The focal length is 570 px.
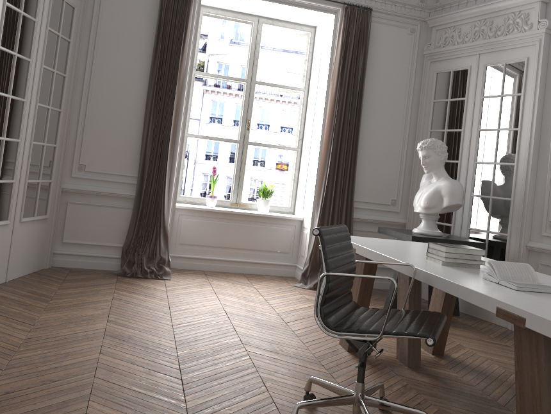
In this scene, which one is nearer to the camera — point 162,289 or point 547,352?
point 547,352

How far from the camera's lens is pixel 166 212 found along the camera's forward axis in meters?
5.81

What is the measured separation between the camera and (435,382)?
11.6 ft

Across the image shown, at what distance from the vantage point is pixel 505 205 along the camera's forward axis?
5.31 meters

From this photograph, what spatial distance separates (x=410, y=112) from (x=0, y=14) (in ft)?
14.1

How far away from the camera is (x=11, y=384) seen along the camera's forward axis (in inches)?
112

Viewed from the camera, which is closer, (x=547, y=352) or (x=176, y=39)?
(x=547, y=352)

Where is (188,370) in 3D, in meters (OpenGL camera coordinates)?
(-0.49, -0.90, -3.28)

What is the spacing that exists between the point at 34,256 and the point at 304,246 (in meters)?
2.76

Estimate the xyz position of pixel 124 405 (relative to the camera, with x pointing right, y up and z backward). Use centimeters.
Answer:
(-69, -91, -274)

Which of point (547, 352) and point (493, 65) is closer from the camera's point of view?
point (547, 352)

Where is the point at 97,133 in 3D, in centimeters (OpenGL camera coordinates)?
(-179, 74, -571)

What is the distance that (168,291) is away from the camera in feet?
17.1

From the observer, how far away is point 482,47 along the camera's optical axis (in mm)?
5622

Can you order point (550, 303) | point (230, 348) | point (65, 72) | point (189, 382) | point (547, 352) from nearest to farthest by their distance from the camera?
point (547, 352) < point (550, 303) < point (189, 382) < point (230, 348) < point (65, 72)

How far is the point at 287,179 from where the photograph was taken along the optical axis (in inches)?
384

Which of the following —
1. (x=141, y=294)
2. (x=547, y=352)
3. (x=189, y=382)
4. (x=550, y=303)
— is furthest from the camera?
(x=141, y=294)

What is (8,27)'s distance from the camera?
426cm

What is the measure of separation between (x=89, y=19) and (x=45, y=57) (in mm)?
922

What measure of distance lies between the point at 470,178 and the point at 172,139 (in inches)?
121

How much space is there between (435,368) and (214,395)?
5.24ft

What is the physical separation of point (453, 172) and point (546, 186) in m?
1.07

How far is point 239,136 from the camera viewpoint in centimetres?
670
